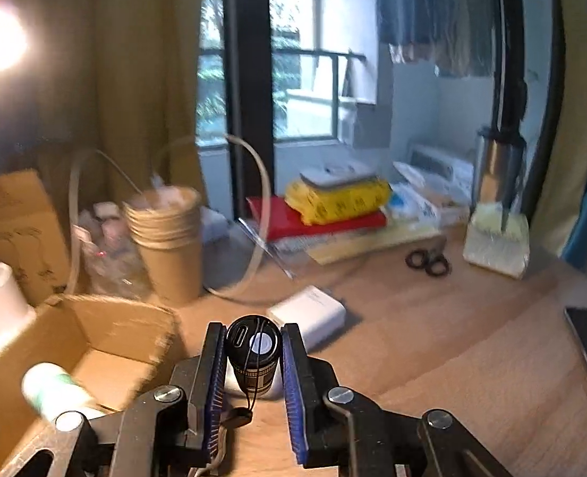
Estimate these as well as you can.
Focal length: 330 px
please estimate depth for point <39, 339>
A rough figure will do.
20 centimetres
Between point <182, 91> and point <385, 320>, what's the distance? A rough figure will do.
36 centimetres
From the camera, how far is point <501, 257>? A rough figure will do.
37 centimetres
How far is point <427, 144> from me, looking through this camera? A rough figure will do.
232 centimetres
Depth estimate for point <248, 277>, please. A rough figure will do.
38 centimetres
